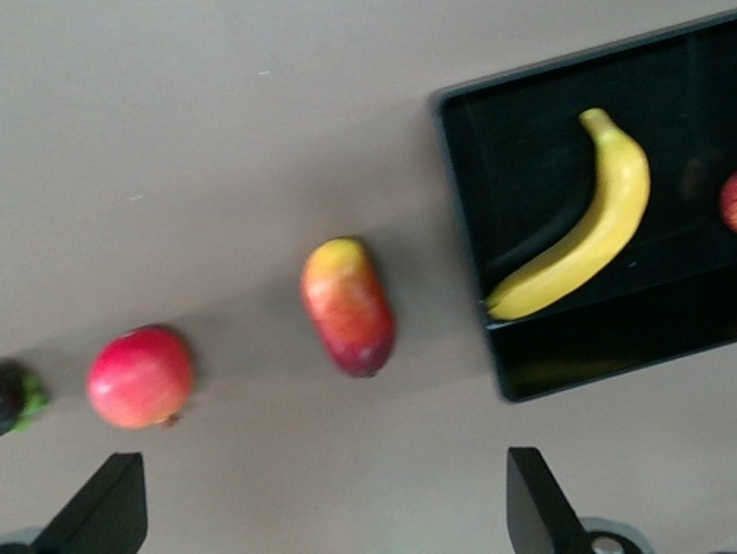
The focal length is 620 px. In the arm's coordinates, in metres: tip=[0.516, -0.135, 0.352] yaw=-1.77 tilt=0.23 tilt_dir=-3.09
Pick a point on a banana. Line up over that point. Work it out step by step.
Banana: pixel (611, 217)
Going straight down, the gripper lands at: (328, 174)
Gap right in the picture ≈ 0.226 m
Gap up in the picture ≈ -0.036 m
Picture right, in the arm's axes = (cos(yaw), sin(yaw)) = (cos(-1.77), sin(-1.77)) = (-0.198, -0.980)
Picture up, in the arm's axes = (-sin(yaw), cos(yaw)) = (0.980, -0.198)
Move = gap right * picture right + gap up * picture up = 0.226 * (-0.198, -0.980) + (-0.036) * (0.980, -0.198) = (-0.080, -0.214) m
Target = tip + move = (0.516, -0.135) + (-0.080, -0.214) = (0.436, -0.349) m
Length of the move = sqrt((-0.080)^2 + (-0.214)^2) = 0.228 m
Lined up before the move (within 0.02 m)? 0.228 >= 0.02, so no
